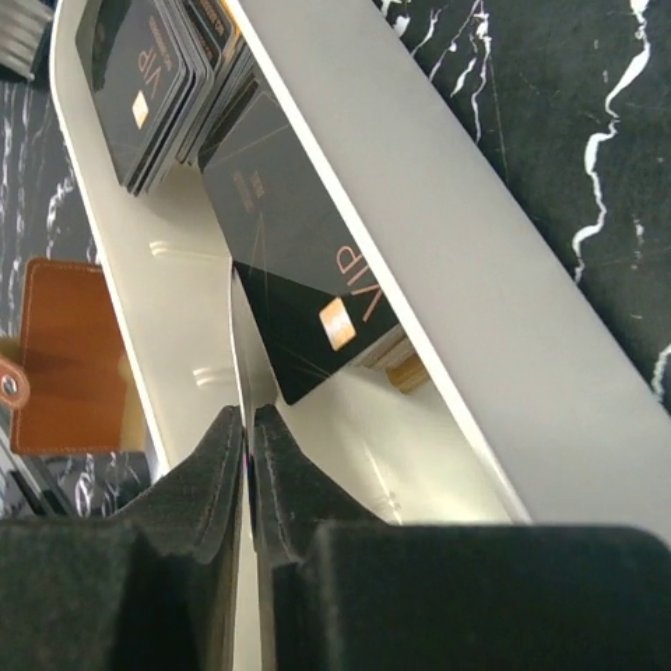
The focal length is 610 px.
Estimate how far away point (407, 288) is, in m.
0.111
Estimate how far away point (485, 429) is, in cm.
9.9
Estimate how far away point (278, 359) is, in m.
0.167
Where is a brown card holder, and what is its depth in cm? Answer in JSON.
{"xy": [59, 378], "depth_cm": 32.1}
